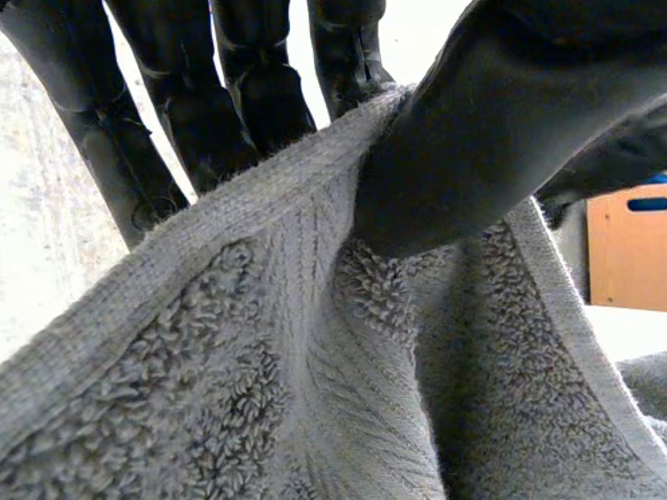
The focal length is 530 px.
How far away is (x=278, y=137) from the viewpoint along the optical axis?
134mm

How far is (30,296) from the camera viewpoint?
22.00 inches

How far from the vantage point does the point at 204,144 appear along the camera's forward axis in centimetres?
12.1

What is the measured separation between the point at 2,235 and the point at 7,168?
0.231 feet

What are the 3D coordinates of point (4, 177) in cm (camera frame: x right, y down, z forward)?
(-34.3, -7.6, 54.4)

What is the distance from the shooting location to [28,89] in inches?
21.96

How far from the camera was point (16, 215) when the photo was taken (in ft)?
1.807

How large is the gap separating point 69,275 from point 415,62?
677 mm

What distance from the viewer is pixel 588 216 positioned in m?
1.310

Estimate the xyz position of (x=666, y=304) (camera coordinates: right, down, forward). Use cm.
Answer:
(77.4, 12.9, 122.2)

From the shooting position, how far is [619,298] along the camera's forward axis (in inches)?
51.05

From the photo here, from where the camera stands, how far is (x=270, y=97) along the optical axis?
0.439 feet

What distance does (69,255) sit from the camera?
0.583 meters

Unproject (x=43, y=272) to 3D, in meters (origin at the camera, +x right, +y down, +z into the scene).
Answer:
(-0.316, 0.025, 0.567)

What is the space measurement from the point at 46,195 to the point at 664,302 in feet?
4.196
